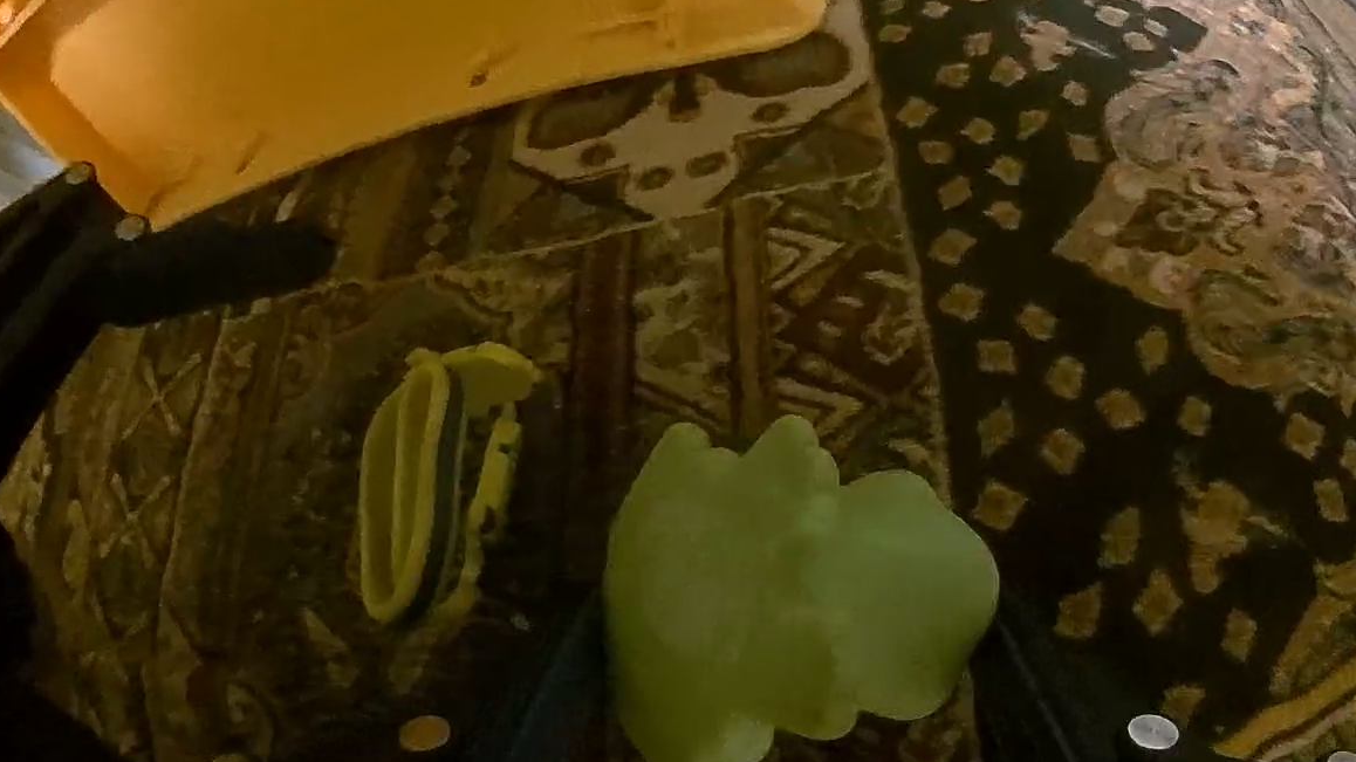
**Is the width of the pale green soft toy under 2.7 cm?**
Nope.

**To land on the patterned cloth at (1186, 322), should the pale green soft toy move up or down on screen?**
Up.

**To bring the patterned cloth at (1186, 322) to the pale green soft toy, should the robot move it toward the left or the right side of the image?**
Left.

**How does the pale green soft toy compare with the patterned cloth at (1186, 322) in distance from the camera? Answer closer or farther.**
Closer.

